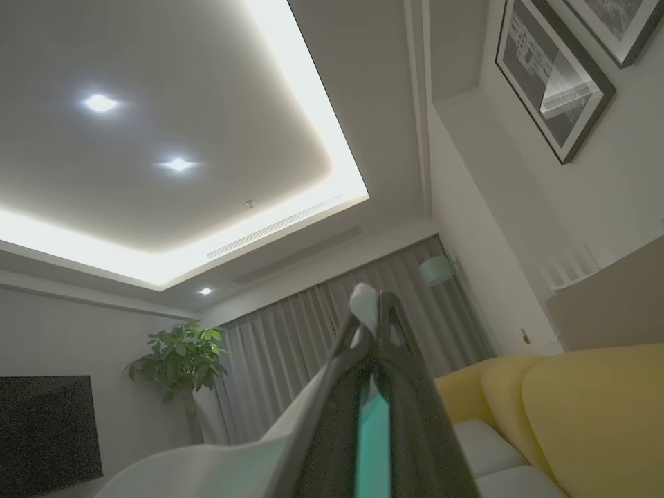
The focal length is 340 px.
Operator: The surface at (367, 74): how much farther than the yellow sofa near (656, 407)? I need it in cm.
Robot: 156cm
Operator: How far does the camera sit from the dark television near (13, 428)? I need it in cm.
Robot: 201cm
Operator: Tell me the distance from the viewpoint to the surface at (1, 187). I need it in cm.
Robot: 210cm
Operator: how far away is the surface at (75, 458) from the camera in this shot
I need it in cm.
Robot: 220cm
